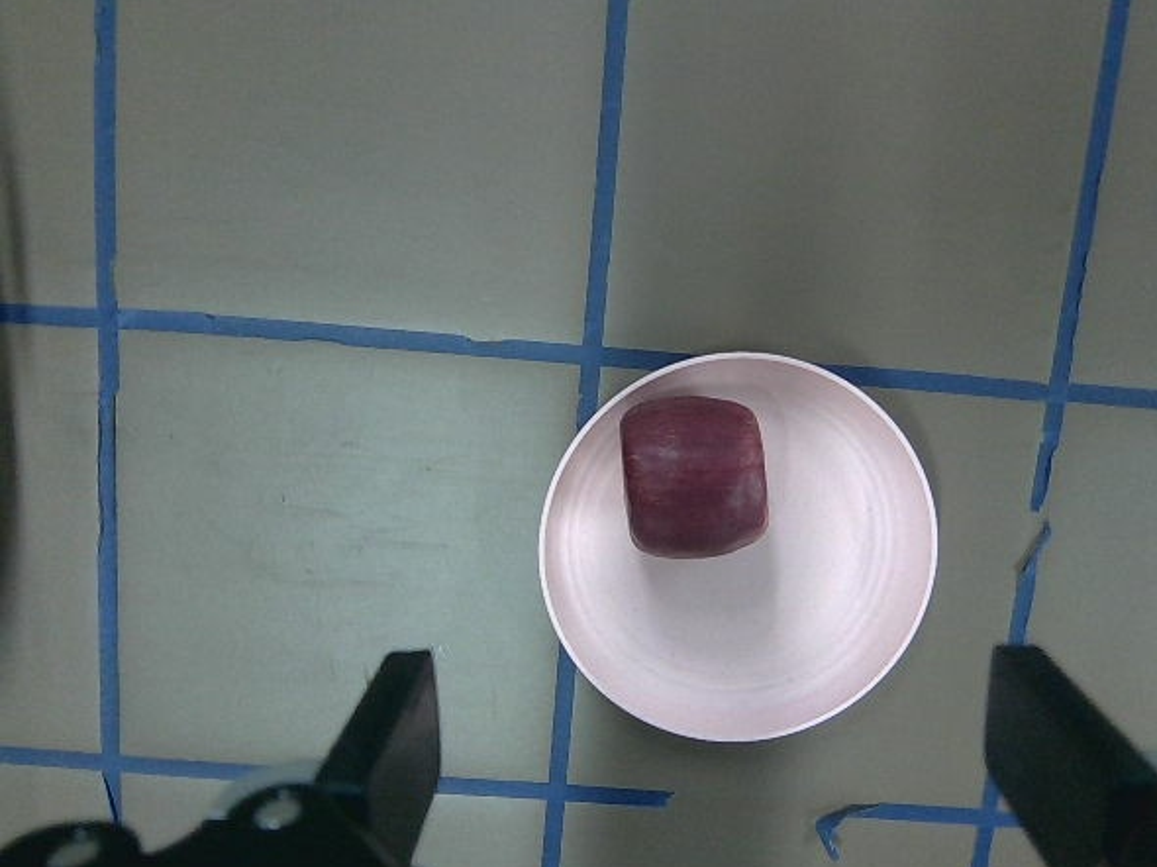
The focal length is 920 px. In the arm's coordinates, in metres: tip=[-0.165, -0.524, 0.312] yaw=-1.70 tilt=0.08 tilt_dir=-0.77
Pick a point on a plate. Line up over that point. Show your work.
Plate: pixel (755, 642)
Where the gripper would land: (656, 468)
Offset right in the image ≈ 0.053 m
Offset up in the image ≈ -0.105 m
Image right, in the arm's axes = (cos(yaw), sin(yaw)) = (cos(-1.70), sin(-1.70)) = (-0.129, -0.992)
Image up, in the arm's axes = (-sin(yaw), cos(yaw)) = (0.992, -0.129)
Move = offset right * image right + offset up * image up = 0.053 * (-0.129, -0.992) + (-0.105) * (0.992, -0.129) = (-0.111, -0.039) m
Target = tip + move = (-0.165, -0.524) + (-0.111, -0.039) = (-0.276, -0.563) m
Distance to move = sqrt((-0.111)^2 + (-0.039)^2) = 0.118 m
Lined up to begin with (within 0.02 m)? 0.118 >= 0.02, so no
